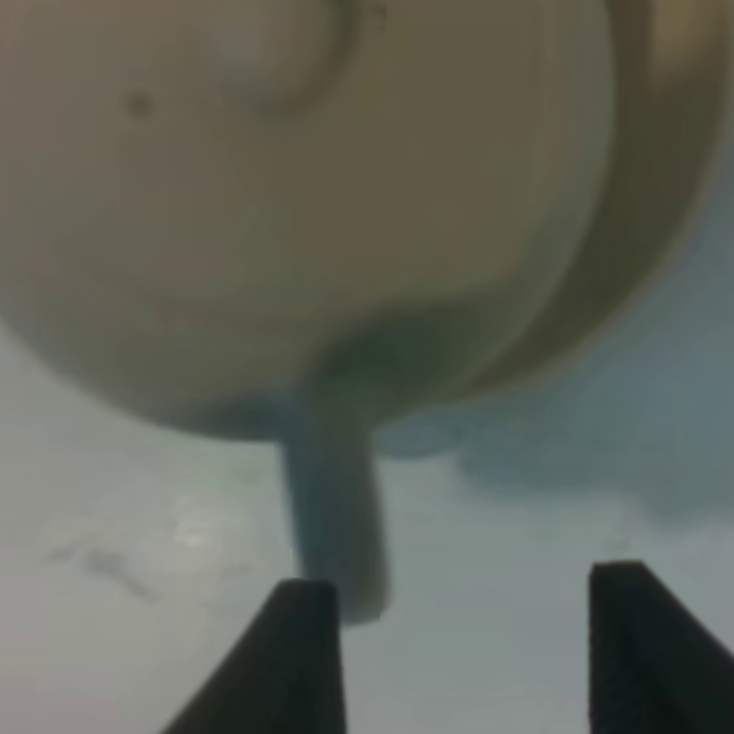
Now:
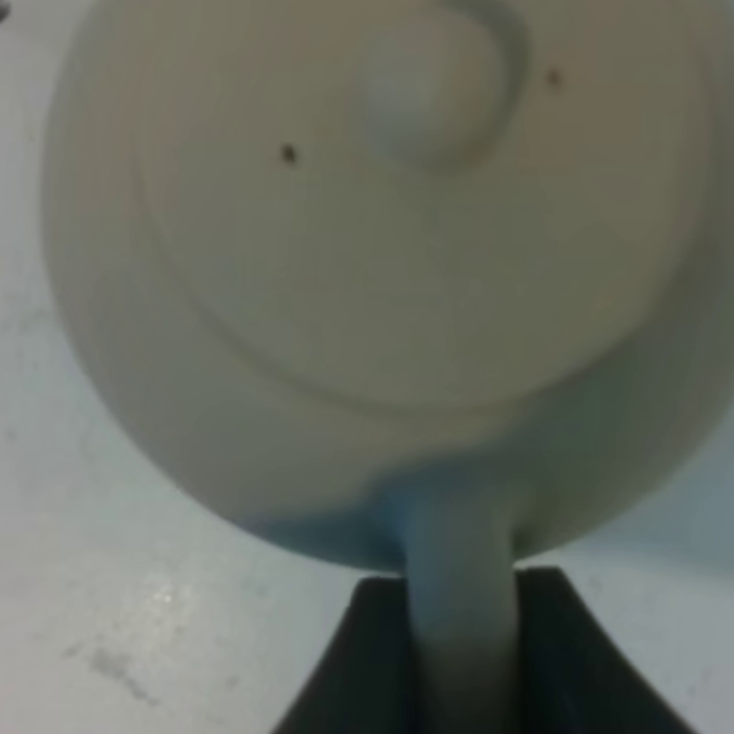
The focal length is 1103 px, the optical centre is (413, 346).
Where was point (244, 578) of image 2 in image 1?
[236, 466]
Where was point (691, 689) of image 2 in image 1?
[712, 539]
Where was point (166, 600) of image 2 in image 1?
[156, 495]
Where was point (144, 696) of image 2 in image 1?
[145, 595]
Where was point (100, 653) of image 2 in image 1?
[95, 555]
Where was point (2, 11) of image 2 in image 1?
out of view
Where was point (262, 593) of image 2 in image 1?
[256, 479]
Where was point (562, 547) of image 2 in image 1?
[566, 404]
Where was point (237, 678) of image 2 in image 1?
[239, 568]
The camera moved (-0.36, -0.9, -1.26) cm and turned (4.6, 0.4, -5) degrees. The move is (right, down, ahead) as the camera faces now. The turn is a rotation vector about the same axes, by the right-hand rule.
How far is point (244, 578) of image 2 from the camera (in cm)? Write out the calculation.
Match in image 1: (236, 466)
Lens distortion: small
Without the rotation = (236, 466) rotated by (-4.6, -0.4, 5) degrees = (212, 540)
Parallax in y = 540 − 578 = -38 px
Pixels from centre = 540 − 346 = 194 px
Depth = (focal length × move down − pixels from centre × move ahead) / parallax = (1103 × (-0.9) − 194 × (-1.26)) / (-38) = (-992.7 − (-244.44)) / (-38) = -748.26 / (-38) = 19.7 cm
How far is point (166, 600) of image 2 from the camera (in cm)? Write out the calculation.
Match in image 1: (156, 495)
Lens distortion: small
Without the rotation = (156, 495) rotated by (-4.6, -0.4, 5) degrees = (128, 563)
Parallax in x = 128 − 166 = -38 px
Pixels from centre = 128 − 413 = -285 px
Depth = (focal length × move right − pixels from centre × move ahead) / parallax = (1103 × (-0.36) − (-285) × (-1.26)) / (-38) = (-397.08 − 359.1) / (-38) = -756.18 / (-38) = 19.9 cm
